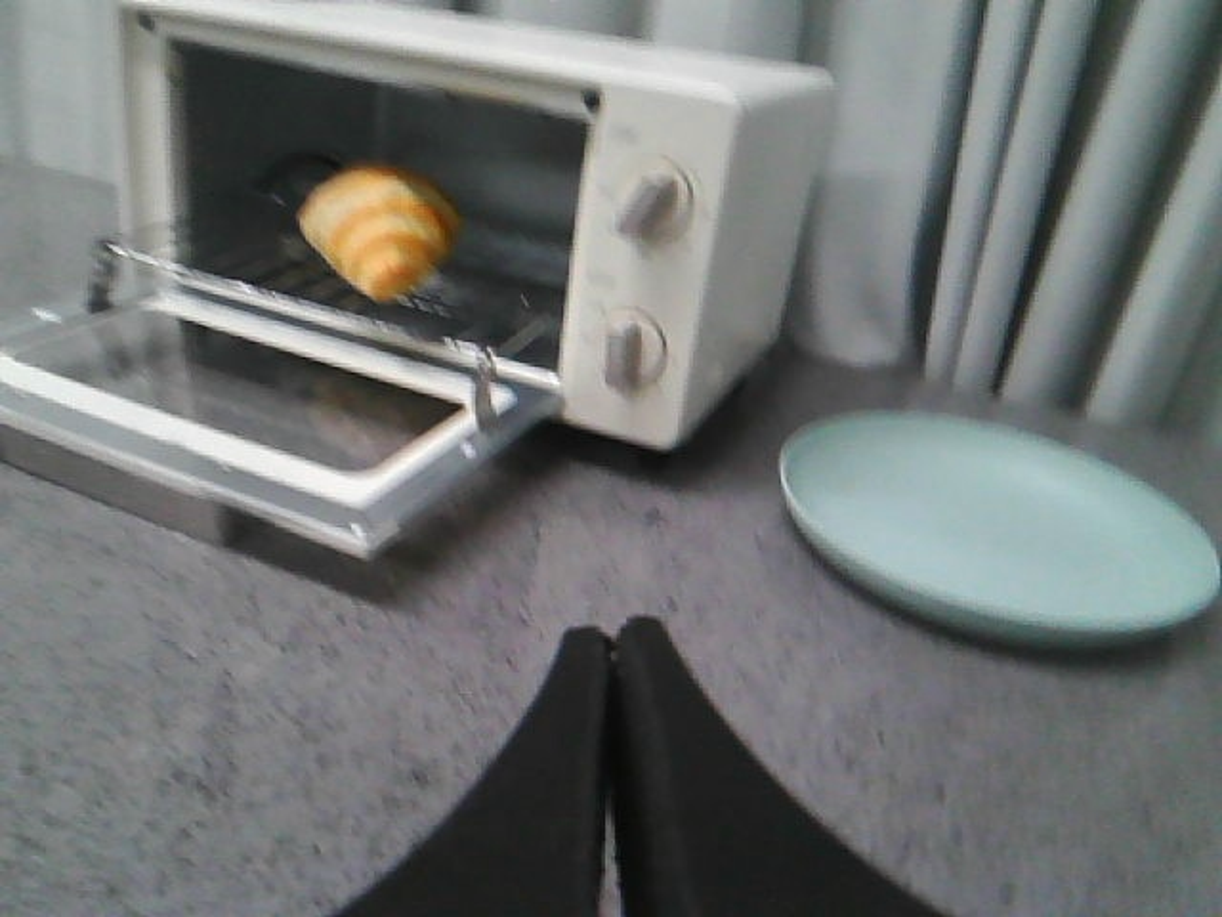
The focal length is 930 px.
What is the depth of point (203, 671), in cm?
32.9
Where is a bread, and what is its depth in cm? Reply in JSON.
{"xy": [384, 228], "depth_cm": 49.3}
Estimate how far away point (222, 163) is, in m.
0.578
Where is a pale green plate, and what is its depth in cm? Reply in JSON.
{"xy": [999, 533], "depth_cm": 47.7}
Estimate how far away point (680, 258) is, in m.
0.435
